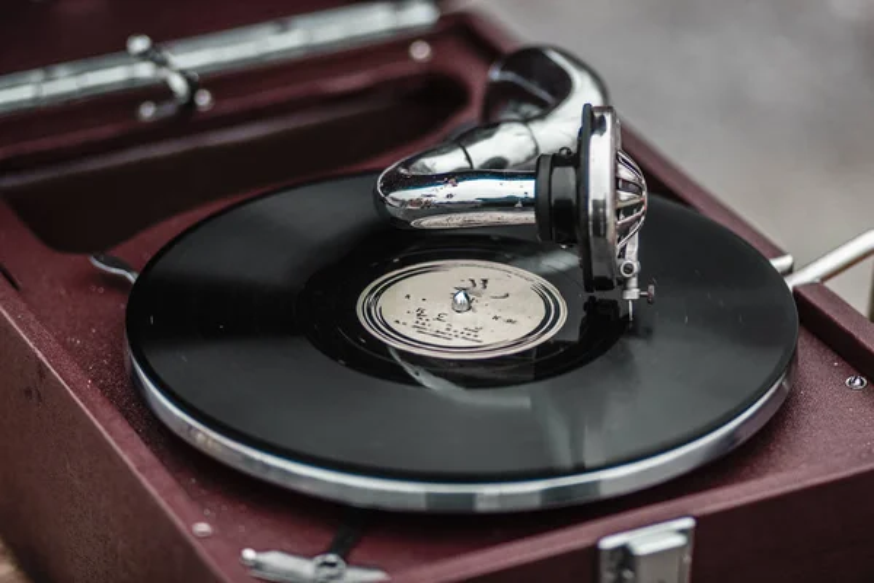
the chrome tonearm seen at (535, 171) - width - 63 mm.
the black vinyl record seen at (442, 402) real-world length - 241 mm.
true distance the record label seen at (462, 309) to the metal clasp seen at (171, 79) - 285 mm.
